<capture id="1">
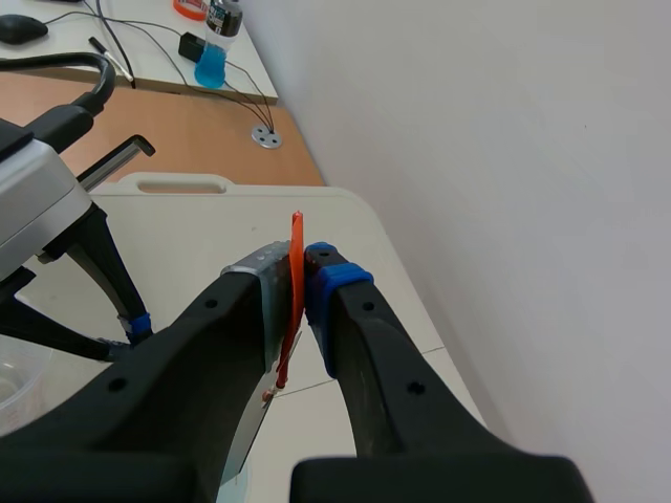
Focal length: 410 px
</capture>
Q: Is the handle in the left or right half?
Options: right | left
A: left
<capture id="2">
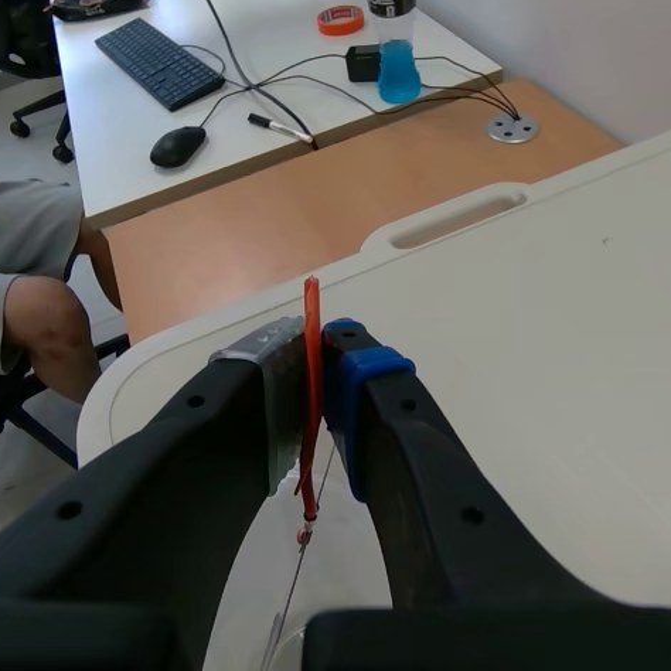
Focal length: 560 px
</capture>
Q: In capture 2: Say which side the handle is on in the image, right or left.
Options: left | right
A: right
